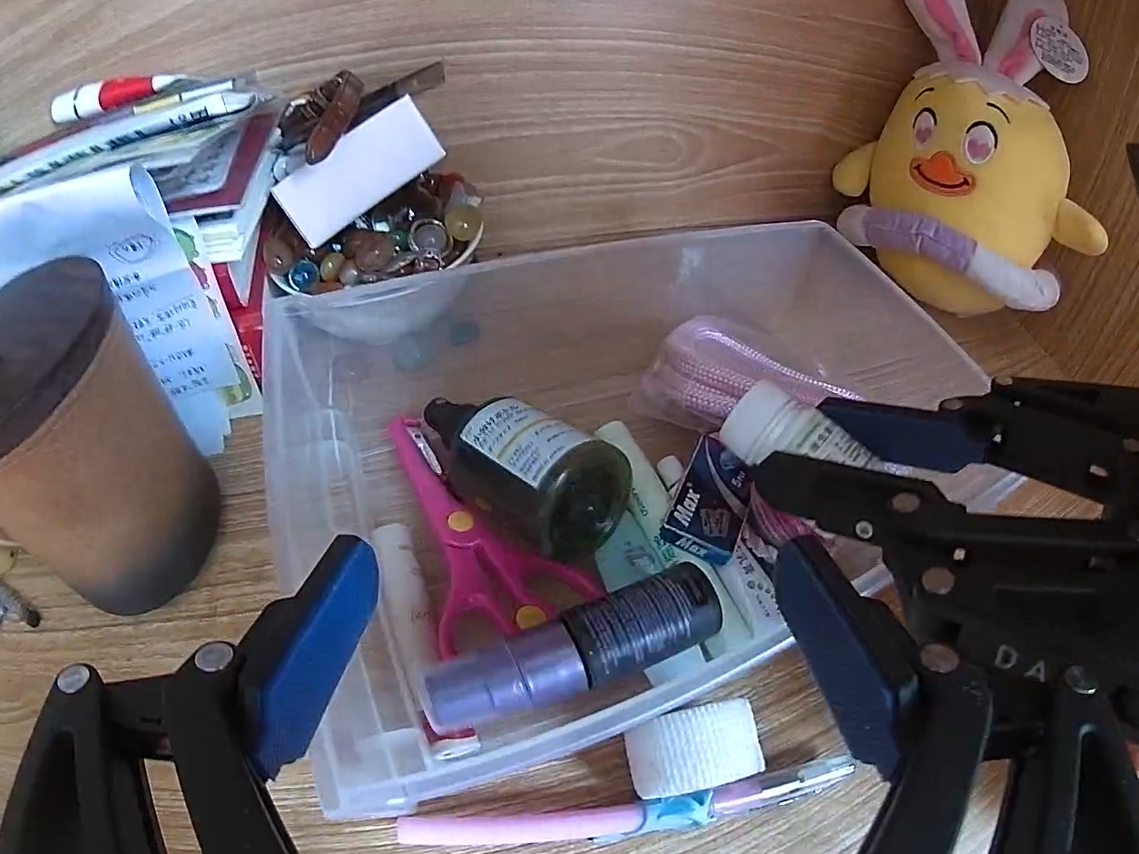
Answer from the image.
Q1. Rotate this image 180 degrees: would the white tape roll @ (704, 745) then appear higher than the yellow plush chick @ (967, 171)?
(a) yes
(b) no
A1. (a) yes

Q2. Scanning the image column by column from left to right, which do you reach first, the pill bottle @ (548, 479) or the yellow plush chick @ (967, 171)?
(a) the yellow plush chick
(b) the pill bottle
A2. (b) the pill bottle

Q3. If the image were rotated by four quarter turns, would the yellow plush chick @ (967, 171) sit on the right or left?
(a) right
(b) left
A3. (a) right

